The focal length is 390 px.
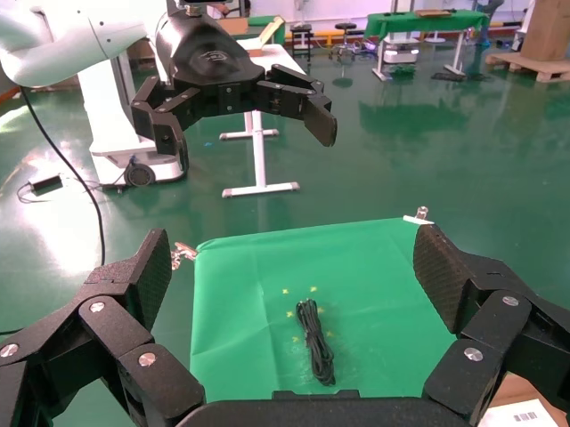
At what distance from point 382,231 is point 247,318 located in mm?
439

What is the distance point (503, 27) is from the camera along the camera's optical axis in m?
4.271

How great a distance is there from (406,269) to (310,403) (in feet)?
2.827

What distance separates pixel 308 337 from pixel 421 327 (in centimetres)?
21.3

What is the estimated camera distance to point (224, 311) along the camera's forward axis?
776 mm

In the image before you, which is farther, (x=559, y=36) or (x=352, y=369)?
(x=559, y=36)

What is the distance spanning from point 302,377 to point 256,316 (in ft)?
0.528

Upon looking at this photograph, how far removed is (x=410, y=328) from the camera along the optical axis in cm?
73.2

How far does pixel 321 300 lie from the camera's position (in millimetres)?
804

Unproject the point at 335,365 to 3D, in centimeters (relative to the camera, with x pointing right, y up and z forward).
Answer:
(8.6, -26.4, 67.4)

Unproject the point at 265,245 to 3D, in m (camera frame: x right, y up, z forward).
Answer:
(-0.048, -0.080, 0.956)

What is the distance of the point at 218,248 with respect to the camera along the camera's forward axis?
0.945m

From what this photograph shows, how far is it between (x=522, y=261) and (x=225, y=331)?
3.782ft

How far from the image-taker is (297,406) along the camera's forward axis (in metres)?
0.071

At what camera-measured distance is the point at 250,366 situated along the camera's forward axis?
2.205 ft

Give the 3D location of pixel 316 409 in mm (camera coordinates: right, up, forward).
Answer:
(6, -36, 71)

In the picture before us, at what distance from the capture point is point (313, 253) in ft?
3.057

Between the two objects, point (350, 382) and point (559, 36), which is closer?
point (350, 382)

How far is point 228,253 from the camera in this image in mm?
928

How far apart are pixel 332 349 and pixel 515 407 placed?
0.285 m
